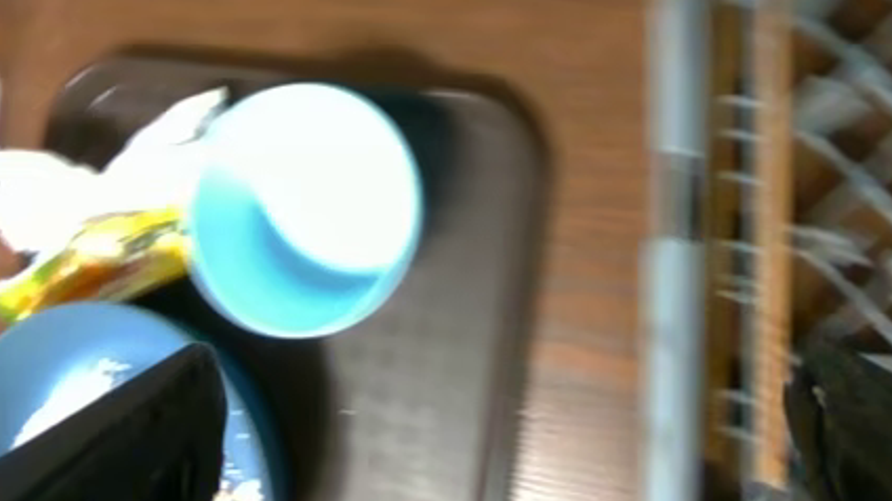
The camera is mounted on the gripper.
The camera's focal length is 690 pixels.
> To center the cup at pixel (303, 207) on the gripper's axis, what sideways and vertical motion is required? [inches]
left 4.1 inches / down 4.1 inches
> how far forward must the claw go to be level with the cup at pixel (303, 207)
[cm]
approximately 24.2 centimetres
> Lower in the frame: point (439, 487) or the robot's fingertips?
point (439, 487)
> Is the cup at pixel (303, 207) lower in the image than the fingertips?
no
